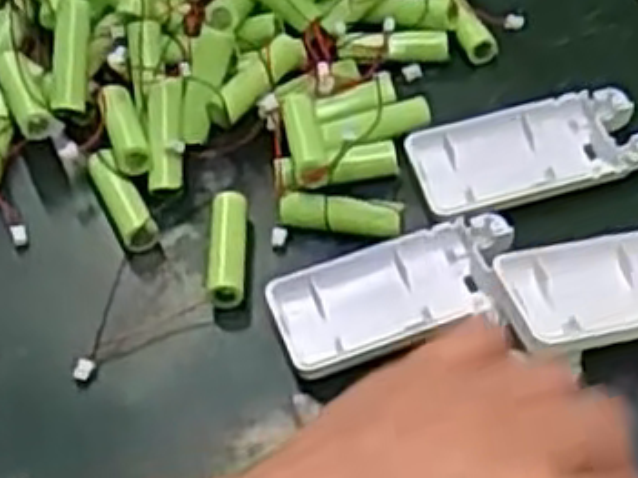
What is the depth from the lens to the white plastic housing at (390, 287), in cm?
45.3
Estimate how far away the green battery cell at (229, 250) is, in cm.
47.1
